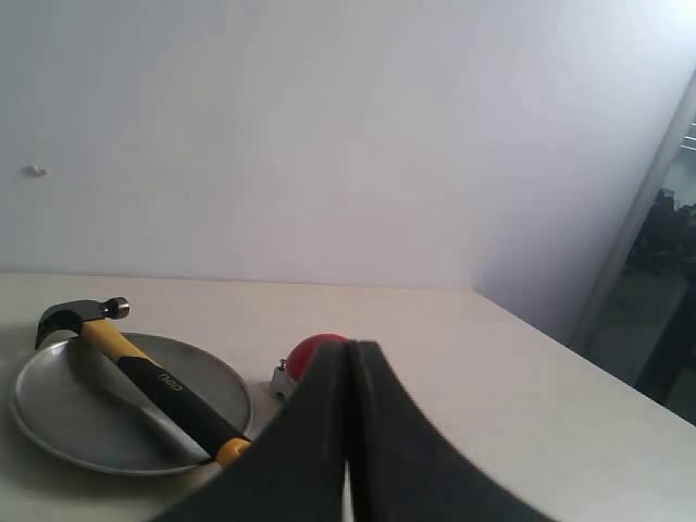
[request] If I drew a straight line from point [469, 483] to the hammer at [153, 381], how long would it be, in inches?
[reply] 17.6 in
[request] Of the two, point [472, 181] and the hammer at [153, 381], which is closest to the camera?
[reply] the hammer at [153, 381]
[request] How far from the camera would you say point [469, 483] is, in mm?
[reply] 67 mm
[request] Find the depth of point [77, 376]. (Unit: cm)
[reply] 48.8 cm
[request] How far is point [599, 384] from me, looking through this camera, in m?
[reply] 0.904 m
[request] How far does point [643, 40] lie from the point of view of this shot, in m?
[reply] 1.177 m
